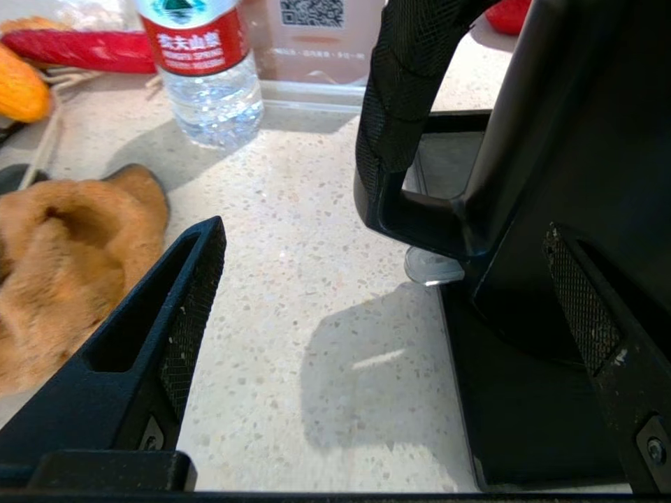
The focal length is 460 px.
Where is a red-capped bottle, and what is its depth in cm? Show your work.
Location: (207, 70)
Opposite edges: (163, 80), (253, 56)
Apparent span = √((253 - 163)² + (80 - 56)²) = 93 px
True span ≈ 6.0 cm
Distance = focal length · true span / apparent span = 460 · 6.0 / 93 = 29.7 cm
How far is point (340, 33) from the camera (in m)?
0.33
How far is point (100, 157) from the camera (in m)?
0.33
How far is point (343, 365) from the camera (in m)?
0.24
